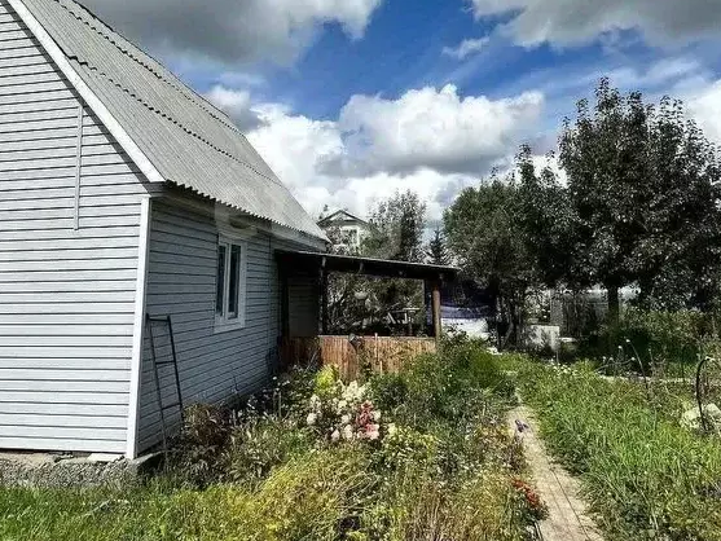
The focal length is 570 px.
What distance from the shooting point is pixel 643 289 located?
14.1 meters

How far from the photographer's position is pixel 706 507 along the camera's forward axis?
488 centimetres

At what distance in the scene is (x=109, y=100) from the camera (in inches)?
271

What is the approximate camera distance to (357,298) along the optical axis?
19071 millimetres

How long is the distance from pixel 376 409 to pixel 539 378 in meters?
6.25

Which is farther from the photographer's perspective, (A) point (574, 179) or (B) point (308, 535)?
(A) point (574, 179)

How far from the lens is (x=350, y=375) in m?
12.5

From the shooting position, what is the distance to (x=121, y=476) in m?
6.38

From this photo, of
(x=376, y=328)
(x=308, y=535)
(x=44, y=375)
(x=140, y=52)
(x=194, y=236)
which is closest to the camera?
(x=308, y=535)

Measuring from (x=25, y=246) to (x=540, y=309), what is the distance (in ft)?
58.9

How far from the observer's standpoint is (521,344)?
18.8m

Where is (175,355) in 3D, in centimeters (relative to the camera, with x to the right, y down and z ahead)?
(-248, 110, 758)

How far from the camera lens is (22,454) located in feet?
22.2

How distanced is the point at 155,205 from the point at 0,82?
279 centimetres

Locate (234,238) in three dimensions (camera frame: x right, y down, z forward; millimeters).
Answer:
(-2273, -594, 10090)

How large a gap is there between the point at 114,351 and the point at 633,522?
5.55 metres

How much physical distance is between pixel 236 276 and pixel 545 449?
576cm

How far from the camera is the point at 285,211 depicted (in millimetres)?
13672

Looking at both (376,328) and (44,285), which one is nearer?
(44,285)

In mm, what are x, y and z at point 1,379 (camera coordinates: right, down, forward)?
(-4379, 1315, 6843)

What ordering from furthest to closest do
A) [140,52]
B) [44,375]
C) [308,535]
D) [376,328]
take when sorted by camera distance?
[376,328] → [140,52] → [44,375] → [308,535]

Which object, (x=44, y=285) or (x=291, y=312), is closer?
(x=44, y=285)

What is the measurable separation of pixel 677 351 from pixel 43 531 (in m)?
15.2
